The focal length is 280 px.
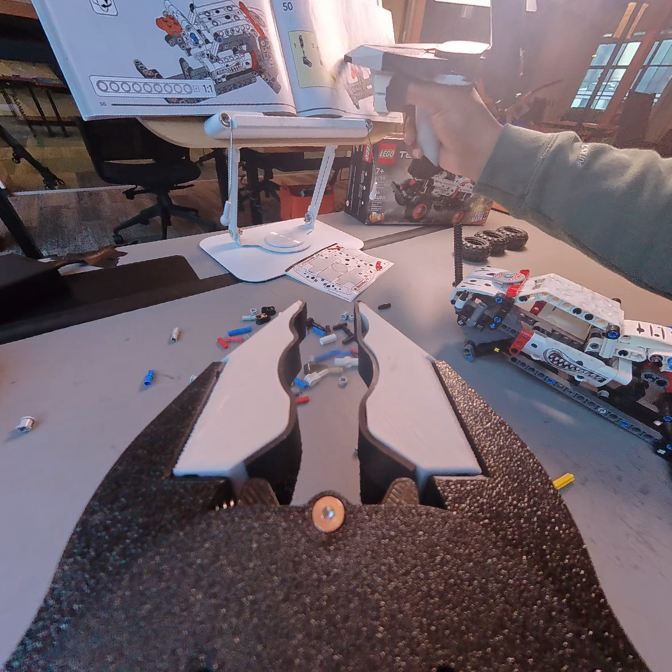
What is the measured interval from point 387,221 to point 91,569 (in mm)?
588

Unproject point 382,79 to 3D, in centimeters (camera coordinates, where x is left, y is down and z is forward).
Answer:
(-5.2, -29.3, 32.1)

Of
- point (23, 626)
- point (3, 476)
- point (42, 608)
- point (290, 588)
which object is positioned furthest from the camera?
point (3, 476)

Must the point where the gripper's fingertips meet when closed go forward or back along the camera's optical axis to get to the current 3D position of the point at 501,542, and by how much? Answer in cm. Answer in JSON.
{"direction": "back", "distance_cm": 10.1}

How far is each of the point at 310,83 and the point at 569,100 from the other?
212.43 inches

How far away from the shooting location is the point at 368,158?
493mm

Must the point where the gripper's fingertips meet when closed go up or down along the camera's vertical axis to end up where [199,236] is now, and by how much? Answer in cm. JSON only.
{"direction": "up", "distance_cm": 14.9}

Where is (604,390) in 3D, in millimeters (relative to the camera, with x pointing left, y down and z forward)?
(-223, 45, 234)

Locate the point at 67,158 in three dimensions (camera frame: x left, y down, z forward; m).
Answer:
(3.144, -2.076, 3.295)

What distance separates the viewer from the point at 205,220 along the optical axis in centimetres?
218.6

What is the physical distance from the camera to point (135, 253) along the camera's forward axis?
400 millimetres

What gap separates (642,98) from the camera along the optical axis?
2.209 m

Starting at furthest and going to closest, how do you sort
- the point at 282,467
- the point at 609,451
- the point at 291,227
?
the point at 291,227 > the point at 609,451 > the point at 282,467

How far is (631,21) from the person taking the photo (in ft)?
11.160

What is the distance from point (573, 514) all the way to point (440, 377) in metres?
0.176

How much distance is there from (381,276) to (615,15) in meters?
5.867

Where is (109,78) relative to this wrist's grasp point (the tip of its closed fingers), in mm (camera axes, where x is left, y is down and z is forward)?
(184, -194, 76)

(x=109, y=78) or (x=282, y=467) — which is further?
(x=109, y=78)

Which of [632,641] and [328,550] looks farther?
[632,641]

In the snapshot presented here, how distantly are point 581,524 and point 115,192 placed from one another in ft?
12.288

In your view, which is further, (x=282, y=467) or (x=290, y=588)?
(x=282, y=467)

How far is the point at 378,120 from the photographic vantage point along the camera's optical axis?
38.7 cm

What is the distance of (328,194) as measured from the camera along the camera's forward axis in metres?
2.251

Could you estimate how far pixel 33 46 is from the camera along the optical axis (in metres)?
0.987

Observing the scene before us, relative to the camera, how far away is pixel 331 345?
0.282 metres

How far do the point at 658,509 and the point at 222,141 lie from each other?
464mm

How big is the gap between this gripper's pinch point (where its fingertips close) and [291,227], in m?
0.399
